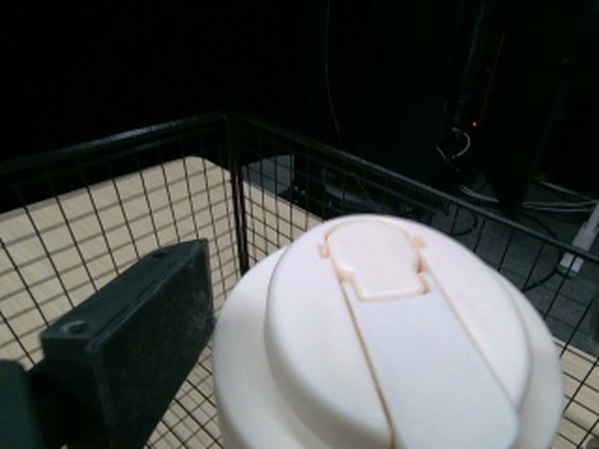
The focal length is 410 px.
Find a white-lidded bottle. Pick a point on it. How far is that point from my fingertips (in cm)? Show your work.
Where the fingertips would meet: pixel (392, 248), depth ~ 11.2 cm
White-lidded bottle: pixel (390, 341), depth ~ 8.6 cm
Forward = object depth - fingertip depth = 8.6 - 11.2 = -2.6 cm
Right of the fingertips ~ -0.3 cm
Down from the fingertips ~ 1.8 cm
Total distance = sqrt(forward**2 + right**2 + down**2) = sqrt((-2.6)**2 + (-0.3)**2 + 1.8**2) = 3.2 cm
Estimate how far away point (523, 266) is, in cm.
149.5
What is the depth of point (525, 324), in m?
0.10
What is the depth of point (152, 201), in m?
0.45
